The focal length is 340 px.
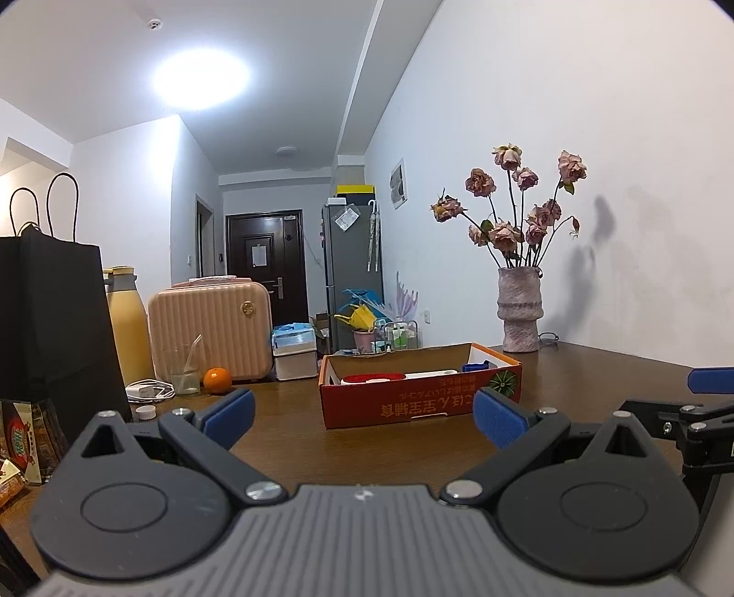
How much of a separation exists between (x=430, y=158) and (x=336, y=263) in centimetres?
165.6

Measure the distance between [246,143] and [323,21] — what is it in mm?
2191

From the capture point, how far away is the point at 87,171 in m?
2.364

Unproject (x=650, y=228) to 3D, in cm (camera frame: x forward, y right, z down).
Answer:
(59.7, 68.6, -18.5)

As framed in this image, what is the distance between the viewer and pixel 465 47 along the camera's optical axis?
126.4cm

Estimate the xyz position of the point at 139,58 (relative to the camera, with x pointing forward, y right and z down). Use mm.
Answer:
(1570, -1638, -1789)

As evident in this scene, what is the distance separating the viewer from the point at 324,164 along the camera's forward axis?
453.3 centimetres

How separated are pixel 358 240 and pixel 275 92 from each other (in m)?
1.684

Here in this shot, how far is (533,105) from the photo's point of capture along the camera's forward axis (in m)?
0.940

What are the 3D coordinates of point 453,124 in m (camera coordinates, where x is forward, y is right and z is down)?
(1.578, 0.459, -0.951)

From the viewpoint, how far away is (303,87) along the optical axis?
2.543 m

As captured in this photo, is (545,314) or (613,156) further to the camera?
(545,314)

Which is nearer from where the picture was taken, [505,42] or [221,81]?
[505,42]

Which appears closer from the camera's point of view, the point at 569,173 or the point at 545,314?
the point at 569,173

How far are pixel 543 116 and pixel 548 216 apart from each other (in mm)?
450

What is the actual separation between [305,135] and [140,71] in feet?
7.041

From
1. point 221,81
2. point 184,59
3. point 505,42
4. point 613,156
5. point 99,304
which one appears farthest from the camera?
point 221,81

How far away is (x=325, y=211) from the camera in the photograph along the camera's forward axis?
11.036ft

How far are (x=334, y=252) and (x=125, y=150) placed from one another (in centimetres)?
240.9

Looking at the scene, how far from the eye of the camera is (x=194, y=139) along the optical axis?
3.132m

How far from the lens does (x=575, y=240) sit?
34.66 inches

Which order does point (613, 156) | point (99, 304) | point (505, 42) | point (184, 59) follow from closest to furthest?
point (99, 304) → point (613, 156) → point (505, 42) → point (184, 59)

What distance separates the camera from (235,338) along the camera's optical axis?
748 mm
